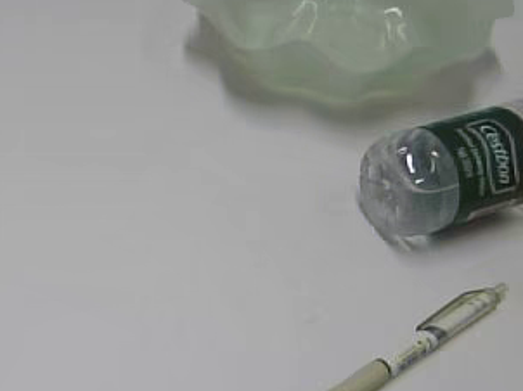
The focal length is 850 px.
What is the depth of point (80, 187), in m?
0.517
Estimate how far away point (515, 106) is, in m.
0.482
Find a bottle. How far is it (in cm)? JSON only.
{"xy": [440, 175], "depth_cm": 45.3}
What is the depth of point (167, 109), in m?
0.568
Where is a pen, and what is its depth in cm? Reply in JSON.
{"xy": [471, 305], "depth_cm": 44.5}
